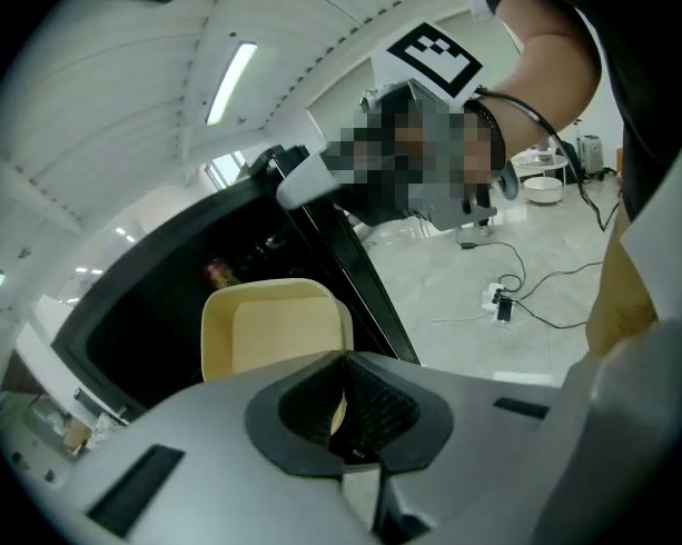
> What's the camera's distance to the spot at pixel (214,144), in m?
About 2.242 m from the camera.
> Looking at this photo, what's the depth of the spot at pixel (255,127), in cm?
The depth is 274.3 cm.
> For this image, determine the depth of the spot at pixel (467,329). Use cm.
The camera is 104.2 cm from the spot at pixel (467,329).
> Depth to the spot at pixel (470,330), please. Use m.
Estimated at 1.026 m.
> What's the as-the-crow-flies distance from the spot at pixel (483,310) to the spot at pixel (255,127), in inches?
Around 192.0 in.
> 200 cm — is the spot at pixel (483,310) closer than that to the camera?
Yes
